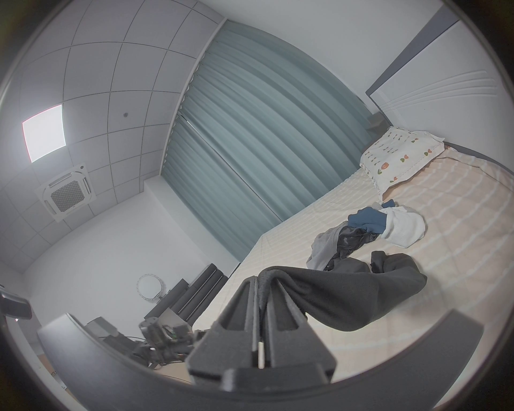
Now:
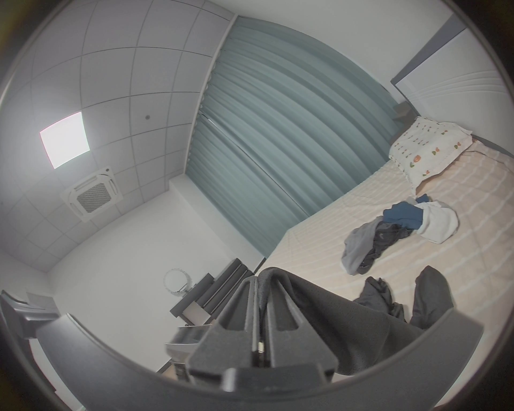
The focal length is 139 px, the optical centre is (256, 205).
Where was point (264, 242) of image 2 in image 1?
[239, 246]
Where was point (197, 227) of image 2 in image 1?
[171, 231]
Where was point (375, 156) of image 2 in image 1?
[347, 164]
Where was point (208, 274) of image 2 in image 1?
[182, 280]
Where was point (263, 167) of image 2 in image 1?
[239, 171]
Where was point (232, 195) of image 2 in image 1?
[207, 199]
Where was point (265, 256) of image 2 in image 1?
[240, 261]
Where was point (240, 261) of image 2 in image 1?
[215, 267]
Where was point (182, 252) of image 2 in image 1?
[156, 256]
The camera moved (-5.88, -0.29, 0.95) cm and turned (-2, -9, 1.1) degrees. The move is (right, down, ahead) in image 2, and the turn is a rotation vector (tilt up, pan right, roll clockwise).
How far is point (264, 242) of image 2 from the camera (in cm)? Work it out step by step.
In image 1: (239, 246)
Lens distortion: small
With the camera's turn undone = (239, 246) rotated by (2, 9, -1.1) degrees = (262, 241)
Parallax in x = 262 - 264 = -2 px, too small to triangulate
Depth by eye ≈ 283.8 cm
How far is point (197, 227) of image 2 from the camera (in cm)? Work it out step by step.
In image 1: (171, 231)
Lens distortion: too large to triangulate
Depth by eye ≈ 314.0 cm
